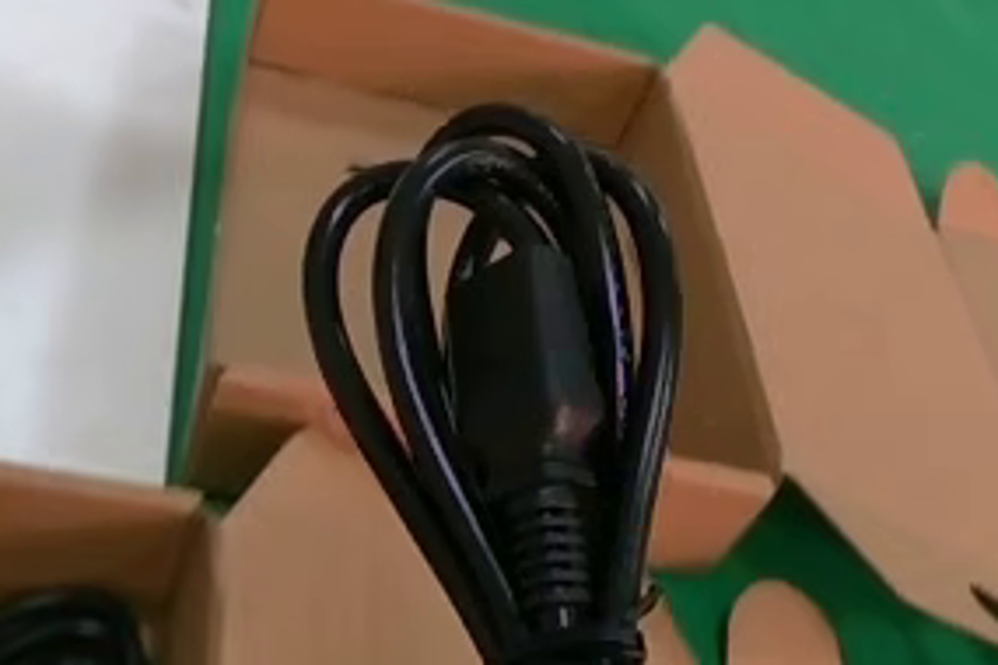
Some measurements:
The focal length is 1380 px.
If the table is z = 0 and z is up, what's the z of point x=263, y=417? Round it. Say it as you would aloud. two inches
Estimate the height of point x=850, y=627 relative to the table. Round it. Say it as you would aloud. zero inches
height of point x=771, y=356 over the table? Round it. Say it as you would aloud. two inches
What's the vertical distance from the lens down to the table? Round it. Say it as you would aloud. fourteen inches
